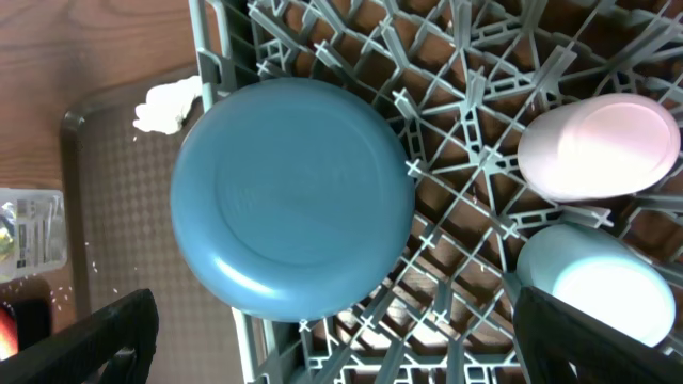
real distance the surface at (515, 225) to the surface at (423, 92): 145 mm
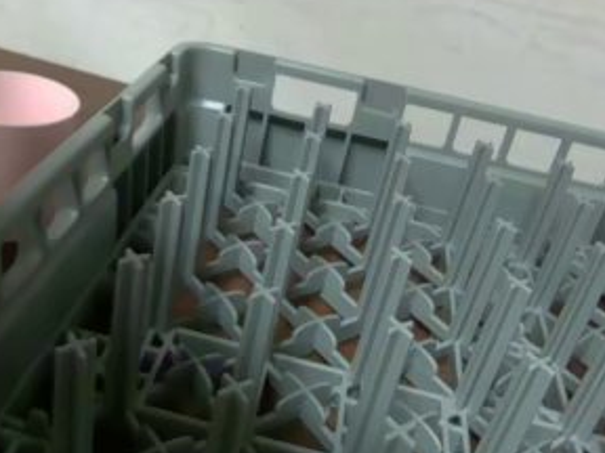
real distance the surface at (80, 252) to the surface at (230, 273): 97 mm
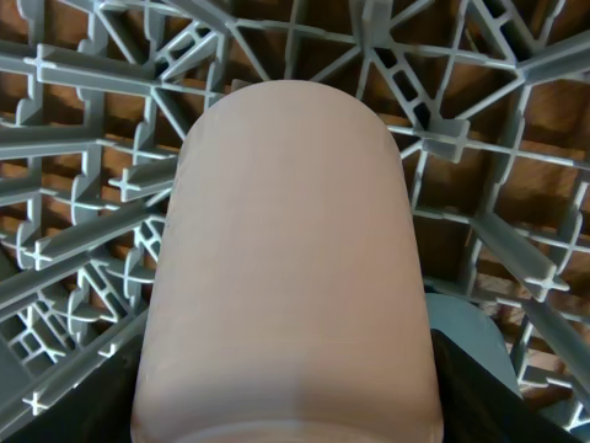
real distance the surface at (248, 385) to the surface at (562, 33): 207 mm
